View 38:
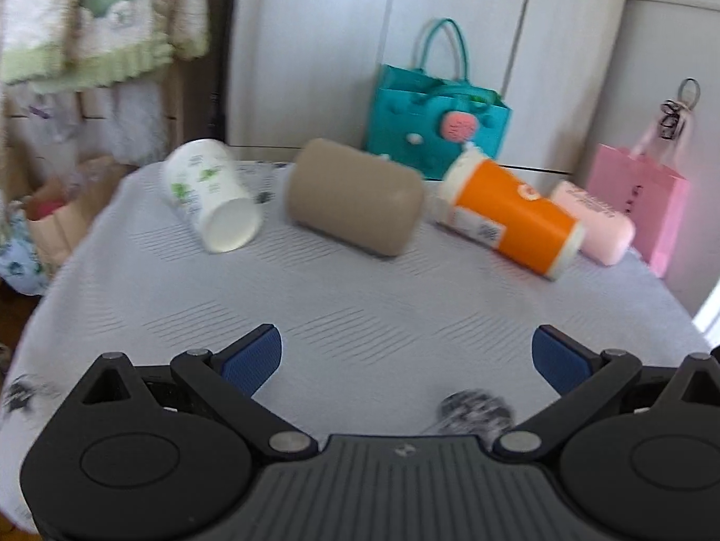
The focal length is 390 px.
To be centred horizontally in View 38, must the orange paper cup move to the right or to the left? Left
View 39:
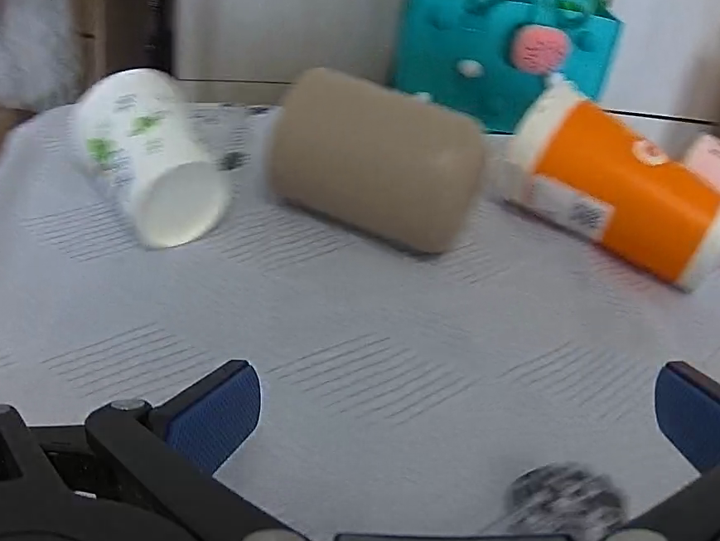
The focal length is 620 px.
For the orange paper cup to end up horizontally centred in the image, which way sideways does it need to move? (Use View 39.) Left
